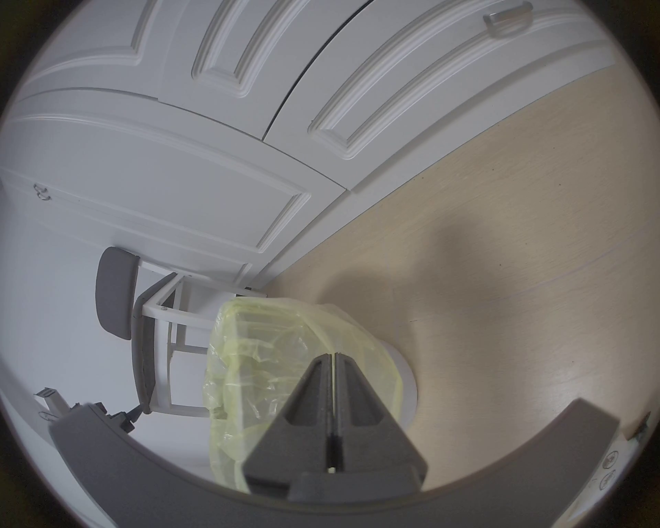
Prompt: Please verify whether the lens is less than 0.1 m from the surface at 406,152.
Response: Nope.

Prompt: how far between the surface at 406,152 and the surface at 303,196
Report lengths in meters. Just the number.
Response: 0.215

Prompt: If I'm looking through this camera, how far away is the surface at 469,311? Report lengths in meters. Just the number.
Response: 0.190

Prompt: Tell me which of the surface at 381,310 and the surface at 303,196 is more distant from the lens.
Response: surface at 303,196

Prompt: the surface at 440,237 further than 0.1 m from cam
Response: Yep.

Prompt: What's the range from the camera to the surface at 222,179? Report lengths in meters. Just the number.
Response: 0.290

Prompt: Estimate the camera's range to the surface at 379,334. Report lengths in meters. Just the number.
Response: 0.295

